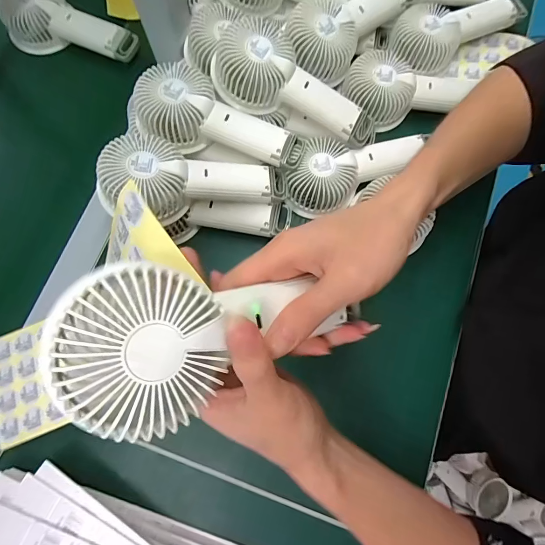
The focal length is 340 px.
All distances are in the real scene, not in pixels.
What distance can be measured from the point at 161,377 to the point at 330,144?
0.313m

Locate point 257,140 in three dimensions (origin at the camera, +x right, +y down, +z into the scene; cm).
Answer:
(-1.6, -13.7, 34.7)

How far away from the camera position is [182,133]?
35.0cm

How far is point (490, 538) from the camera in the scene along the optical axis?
0.280 metres

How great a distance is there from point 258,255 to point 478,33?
1.498ft

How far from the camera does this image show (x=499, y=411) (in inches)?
12.02

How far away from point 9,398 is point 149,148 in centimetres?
28.4

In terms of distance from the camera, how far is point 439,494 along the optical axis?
0.741 meters

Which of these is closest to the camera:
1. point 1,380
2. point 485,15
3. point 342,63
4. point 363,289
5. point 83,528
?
point 363,289

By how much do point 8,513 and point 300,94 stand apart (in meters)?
0.472

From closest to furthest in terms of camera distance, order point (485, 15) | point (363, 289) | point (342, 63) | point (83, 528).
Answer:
1. point (363, 289)
2. point (83, 528)
3. point (342, 63)
4. point (485, 15)

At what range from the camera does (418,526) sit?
0.812 ft

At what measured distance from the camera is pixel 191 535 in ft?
1.014

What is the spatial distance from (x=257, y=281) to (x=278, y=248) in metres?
0.024

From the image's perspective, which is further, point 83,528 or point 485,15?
point 485,15

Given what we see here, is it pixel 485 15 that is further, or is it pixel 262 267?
pixel 485 15

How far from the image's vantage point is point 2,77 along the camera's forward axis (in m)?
0.639

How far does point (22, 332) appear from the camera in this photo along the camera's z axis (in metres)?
0.354

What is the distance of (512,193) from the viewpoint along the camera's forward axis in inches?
13.55

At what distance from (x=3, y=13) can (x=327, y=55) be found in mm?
407

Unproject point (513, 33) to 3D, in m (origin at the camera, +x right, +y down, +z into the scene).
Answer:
(0.316, -0.314, 0.441)

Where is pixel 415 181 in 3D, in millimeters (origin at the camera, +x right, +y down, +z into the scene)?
(96, -62, 226)

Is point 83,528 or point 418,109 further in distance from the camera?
point 418,109
